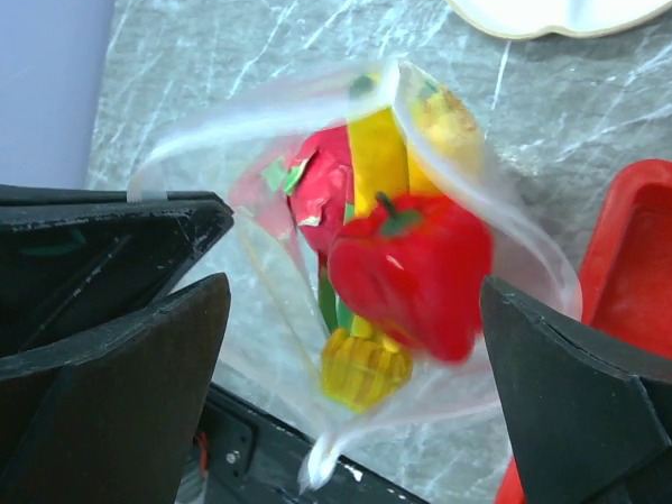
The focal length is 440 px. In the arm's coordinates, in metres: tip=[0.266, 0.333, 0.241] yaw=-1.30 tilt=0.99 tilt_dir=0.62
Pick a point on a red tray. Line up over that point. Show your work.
Red tray: at (649, 268)
Going straight down, the gripper lands at: (494, 262)
Error right in the image ~ 0.104 m
Error up in the image ~ -0.003 m
Image right, in the arm's axes = (cos(yaw), sin(yaw)) = (cos(-1.30), sin(-1.30)) = (0.267, -0.964)
Image up, in the arm's axes = (-sin(yaw), cos(yaw)) = (0.964, 0.267)
Move = error right * image right + error up * image up = 0.104 * (0.267, -0.964) + (-0.003) * (0.964, 0.267) = (0.025, -0.101) m
Target = tip + move = (0.266, 0.333) + (0.025, -0.101) = (0.291, 0.232) m
Length of the move = sqrt(0.025**2 + (-0.101)**2) = 0.104 m
Lined up to begin with (within 0.02 m)? 0.104 >= 0.02, so no
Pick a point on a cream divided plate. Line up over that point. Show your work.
Cream divided plate: at (509, 1)
Going straight down, the gripper lands at: (494, 262)
Error right in the image ~ 0.018 m
Error up in the image ~ 0.193 m
Image right, in the arm's axes = (cos(yaw), sin(yaw)) = (cos(-1.30), sin(-1.30)) = (0.267, -0.964)
Image up, in the arm's axes = (-sin(yaw), cos(yaw)) = (0.964, 0.267)
Move = error right * image right + error up * image up = 0.018 * (0.267, -0.964) + 0.193 * (0.964, 0.267) = (0.191, 0.034) m
Target = tip + move = (0.266, 0.333) + (0.191, 0.034) = (0.457, 0.367) m
Length of the move = sqrt(0.191**2 + 0.034**2) = 0.194 m
Lined up to begin with (within 0.02 m)? 0.194 >= 0.02, so no
